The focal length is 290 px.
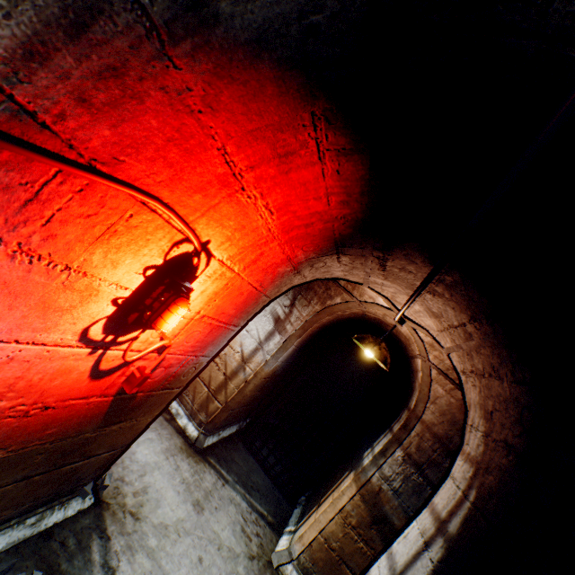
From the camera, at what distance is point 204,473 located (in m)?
3.71

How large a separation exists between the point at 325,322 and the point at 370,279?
202cm

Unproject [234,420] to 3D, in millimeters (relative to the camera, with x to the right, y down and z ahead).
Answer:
(-891, 2247, 4875)

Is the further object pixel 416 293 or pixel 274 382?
pixel 274 382

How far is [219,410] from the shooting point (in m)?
4.09

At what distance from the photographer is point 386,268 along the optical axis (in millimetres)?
2070

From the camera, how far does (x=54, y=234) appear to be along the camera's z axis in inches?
33.8

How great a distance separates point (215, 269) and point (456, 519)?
176 centimetres

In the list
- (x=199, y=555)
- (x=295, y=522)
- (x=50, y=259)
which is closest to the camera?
(x=50, y=259)

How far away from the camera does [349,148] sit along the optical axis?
103cm

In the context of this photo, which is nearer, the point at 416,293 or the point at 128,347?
the point at 128,347

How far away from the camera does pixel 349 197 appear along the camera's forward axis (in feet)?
4.33

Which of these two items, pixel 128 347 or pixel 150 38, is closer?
pixel 150 38

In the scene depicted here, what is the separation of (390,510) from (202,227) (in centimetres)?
385

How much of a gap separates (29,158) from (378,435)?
472cm

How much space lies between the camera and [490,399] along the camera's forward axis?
1.64 m

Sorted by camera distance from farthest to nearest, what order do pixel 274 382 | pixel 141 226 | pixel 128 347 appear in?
pixel 274 382 > pixel 128 347 > pixel 141 226

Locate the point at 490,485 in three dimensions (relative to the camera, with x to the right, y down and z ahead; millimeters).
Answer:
(965, 943, 1369)

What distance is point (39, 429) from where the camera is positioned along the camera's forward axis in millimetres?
1399

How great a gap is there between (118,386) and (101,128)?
143 centimetres

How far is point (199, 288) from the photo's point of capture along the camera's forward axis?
1565 millimetres

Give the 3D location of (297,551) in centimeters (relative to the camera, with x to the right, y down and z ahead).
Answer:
(12, 316, 344)

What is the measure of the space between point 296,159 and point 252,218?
14.8 inches
